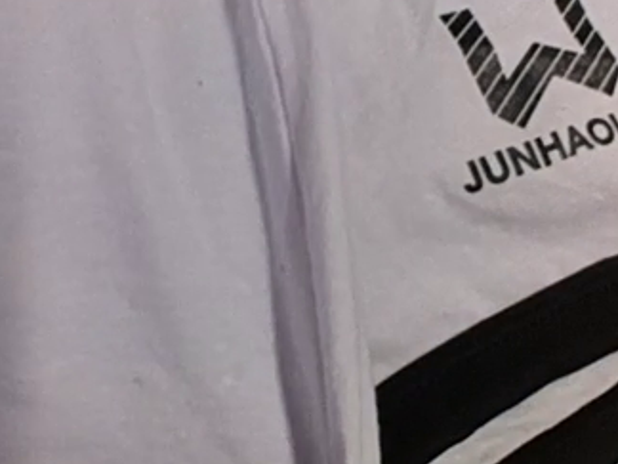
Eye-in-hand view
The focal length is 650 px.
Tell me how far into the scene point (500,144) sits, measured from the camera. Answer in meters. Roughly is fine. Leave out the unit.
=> 0.12
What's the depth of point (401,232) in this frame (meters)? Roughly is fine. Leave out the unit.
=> 0.12
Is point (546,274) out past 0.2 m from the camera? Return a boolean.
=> false
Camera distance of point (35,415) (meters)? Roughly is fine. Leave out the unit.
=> 0.11
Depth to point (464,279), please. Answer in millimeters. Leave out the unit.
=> 120
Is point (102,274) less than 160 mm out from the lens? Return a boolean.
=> true
